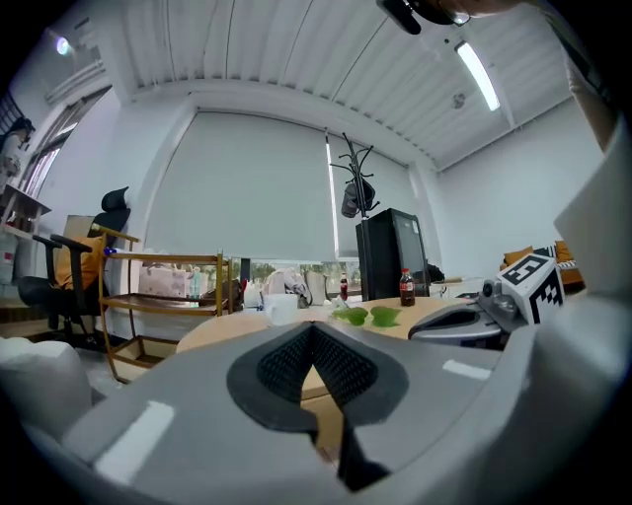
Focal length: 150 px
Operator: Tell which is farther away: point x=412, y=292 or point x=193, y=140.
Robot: point x=193, y=140
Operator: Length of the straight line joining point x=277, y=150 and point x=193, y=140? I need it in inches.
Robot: 37.9
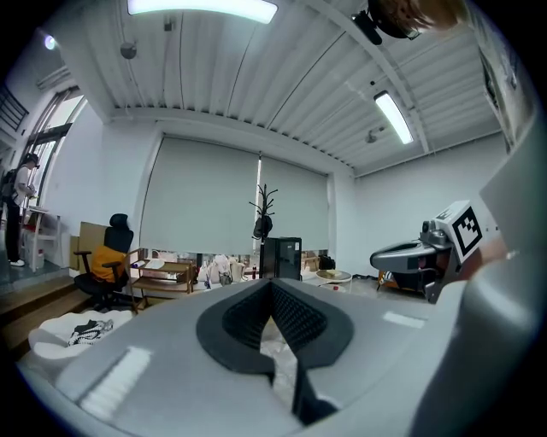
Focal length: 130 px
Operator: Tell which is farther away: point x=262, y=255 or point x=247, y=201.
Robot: point x=247, y=201
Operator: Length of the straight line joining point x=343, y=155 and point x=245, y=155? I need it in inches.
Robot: 89.2
